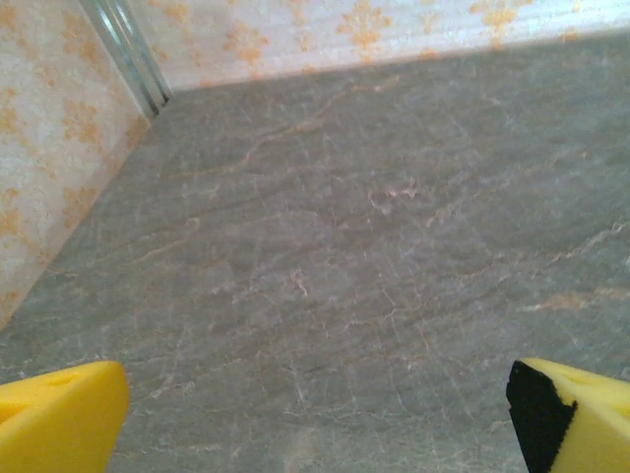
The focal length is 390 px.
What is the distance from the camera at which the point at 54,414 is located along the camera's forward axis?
0.220 ft

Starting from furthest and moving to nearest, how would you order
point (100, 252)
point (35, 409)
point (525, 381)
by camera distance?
point (100, 252) → point (525, 381) → point (35, 409)

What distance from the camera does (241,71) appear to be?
1.623ft

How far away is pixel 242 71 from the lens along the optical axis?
49.4 cm

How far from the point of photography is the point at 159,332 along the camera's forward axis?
0.837ft

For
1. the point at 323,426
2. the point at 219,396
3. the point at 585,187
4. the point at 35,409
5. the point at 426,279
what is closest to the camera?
the point at 35,409

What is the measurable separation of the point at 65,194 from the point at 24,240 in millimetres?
66

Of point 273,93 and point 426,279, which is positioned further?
point 273,93

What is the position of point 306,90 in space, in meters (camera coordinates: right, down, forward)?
(-0.004, -0.165, 0.434)

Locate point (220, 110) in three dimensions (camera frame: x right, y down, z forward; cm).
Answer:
(-10.3, -14.6, 44.5)

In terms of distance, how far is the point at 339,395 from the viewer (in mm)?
204

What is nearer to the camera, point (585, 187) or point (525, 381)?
point (525, 381)

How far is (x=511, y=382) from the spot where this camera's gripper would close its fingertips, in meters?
0.049

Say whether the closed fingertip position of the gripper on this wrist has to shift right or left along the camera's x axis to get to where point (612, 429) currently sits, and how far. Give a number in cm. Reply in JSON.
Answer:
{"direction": "right", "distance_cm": 5.1}

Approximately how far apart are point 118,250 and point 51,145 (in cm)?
16.8

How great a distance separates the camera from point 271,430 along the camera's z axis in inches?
7.85

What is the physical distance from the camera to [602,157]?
276 millimetres

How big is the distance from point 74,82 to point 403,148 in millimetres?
363

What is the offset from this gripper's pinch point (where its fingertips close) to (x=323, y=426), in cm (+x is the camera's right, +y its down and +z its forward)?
(0.5, 6.1, 10.2)

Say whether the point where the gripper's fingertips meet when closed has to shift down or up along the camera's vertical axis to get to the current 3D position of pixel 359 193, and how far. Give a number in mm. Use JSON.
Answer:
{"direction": "up", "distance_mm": 69}

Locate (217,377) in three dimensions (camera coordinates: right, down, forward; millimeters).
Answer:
(-54, 82, 225)

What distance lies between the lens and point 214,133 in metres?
0.414

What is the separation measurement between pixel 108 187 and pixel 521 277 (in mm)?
371

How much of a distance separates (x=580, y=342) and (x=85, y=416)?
0.219m

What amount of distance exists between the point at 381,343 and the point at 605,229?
0.516ft

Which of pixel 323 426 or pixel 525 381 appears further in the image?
pixel 323 426

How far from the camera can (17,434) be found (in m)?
0.061
